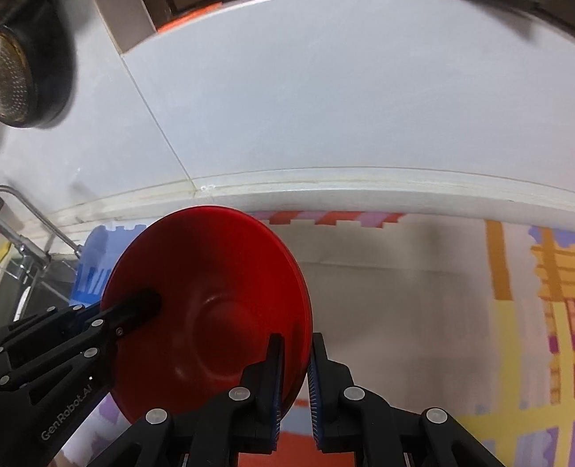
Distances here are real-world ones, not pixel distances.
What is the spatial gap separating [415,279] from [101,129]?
1.315 feet

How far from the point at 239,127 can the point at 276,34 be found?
106 mm

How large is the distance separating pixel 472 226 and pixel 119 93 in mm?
412

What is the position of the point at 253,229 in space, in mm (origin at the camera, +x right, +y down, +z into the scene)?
(-16, -2, 129)

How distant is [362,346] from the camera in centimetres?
22.0

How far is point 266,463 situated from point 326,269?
19.6 cm

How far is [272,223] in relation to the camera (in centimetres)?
31.6

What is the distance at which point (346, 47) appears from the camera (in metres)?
0.175

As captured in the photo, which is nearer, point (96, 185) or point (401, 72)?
point (401, 72)

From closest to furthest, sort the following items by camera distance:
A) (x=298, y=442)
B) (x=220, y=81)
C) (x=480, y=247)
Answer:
1. (x=298, y=442)
2. (x=220, y=81)
3. (x=480, y=247)

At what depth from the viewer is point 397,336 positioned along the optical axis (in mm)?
217

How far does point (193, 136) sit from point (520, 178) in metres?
0.367

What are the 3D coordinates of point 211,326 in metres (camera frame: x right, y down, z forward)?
(-0.048, 0.057, 0.159)

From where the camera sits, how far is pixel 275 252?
0.123 m

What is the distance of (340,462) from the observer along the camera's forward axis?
6.31 inches

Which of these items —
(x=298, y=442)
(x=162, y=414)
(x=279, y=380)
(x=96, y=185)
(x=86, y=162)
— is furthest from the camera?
(x=96, y=185)

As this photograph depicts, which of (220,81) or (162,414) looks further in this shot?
(220,81)

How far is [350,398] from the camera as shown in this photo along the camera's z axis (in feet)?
0.221

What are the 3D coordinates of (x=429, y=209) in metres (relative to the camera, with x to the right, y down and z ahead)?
(0.156, -0.031, 0.271)

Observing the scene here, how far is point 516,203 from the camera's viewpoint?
0.229 metres

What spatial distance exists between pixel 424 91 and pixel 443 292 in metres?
0.188

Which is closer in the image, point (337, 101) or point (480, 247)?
point (337, 101)

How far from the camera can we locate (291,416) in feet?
0.639
